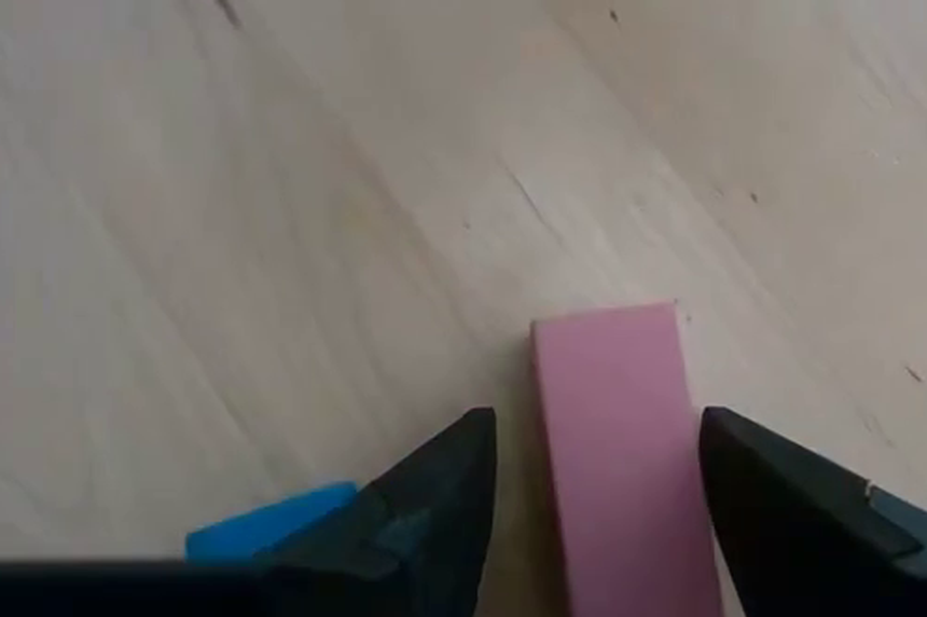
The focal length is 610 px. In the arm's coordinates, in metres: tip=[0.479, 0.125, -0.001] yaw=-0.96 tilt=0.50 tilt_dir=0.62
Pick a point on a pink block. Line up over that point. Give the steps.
Pink block: at (620, 474)
Going straight down, the gripper lands at: (606, 438)
Gap right in the picture ≈ 0.001 m
Gap up in the picture ≈ -0.006 m
Picture right, in the arm's axes = (cos(yaw), sin(yaw)) = (cos(-0.96), sin(-0.96)) = (0.574, -0.819)
Picture up, in the arm's axes = (-sin(yaw), cos(yaw)) = (0.819, 0.574)
Move = gap right × picture right + gap up × picture up = 0.001 × (0.574, -0.819) + (-0.006) × (0.819, 0.574) = (-0.004, -0.004) m
Goal = tip + move = (0.479, 0.125) + (-0.004, -0.004) = (0.475, 0.121) m
Distance to move = √((-0.004)² + (-0.004)²) = 0.006 m
Lined up already (within 0.02 m)? 0.006 < 0.02, so yes
